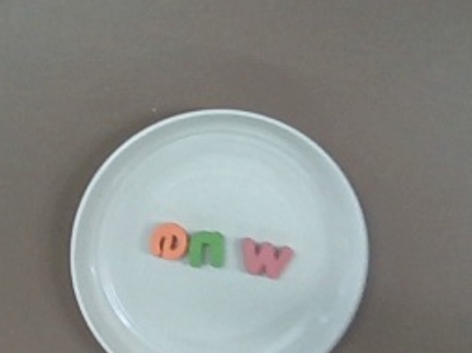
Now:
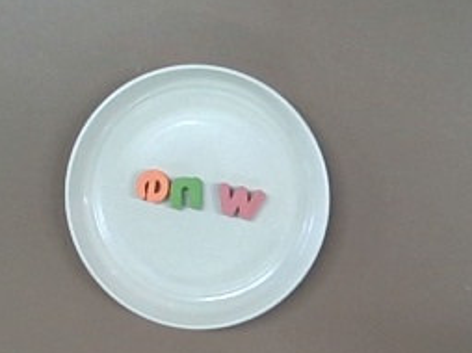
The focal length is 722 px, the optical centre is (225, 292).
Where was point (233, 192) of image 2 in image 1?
[258, 248]
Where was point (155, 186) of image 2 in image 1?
[171, 242]
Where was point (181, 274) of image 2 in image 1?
[197, 337]
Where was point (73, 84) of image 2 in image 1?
[77, 124]
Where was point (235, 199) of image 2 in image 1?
[260, 256]
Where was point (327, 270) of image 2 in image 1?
[356, 331]
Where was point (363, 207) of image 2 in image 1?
[396, 263]
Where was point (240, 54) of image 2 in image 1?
[269, 96]
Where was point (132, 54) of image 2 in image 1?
[147, 93]
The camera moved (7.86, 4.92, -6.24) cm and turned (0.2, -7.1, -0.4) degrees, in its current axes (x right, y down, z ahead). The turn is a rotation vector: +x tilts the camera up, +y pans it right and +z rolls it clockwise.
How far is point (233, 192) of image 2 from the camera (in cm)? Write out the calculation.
Match in image 1: (258, 248)
Lens distortion: small
With the camera's turn undone = (258, 248) rotated by (-0.2, 7.1, 0.4) degrees = (349, 251)
Parallax in x = 349 - 233 = 116 px
Pixels from centre = 349 - 225 = 124 px
Depth = (focal length × move right - pixels from centre × move ahead) / parallax = (722 × 7.86 - 124 × (-6.24)) / 116 = (5674.92 - (-773.76)) / 116 = 6448.68 / 116 = 55.6 cm
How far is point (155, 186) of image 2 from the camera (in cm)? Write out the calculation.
Match in image 1: (171, 242)
Lens distortion: small
With the camera's turn undone = (171, 242) rotated by (-0.2, 7.1, 0.4) degrees = (261, 245)
Parallax in x = 261 - 155 = 106 px
Pixels from centre = 261 - 225 = 36 px
Depth = (focal length × move right - pixels from centre × move ahead) / parallax = (722 × 7.86 - 36 × (-6.24)) / 106 = (5674.92 - (-224.64)) / 106 = 5899.56 / 106 = 55.7 cm
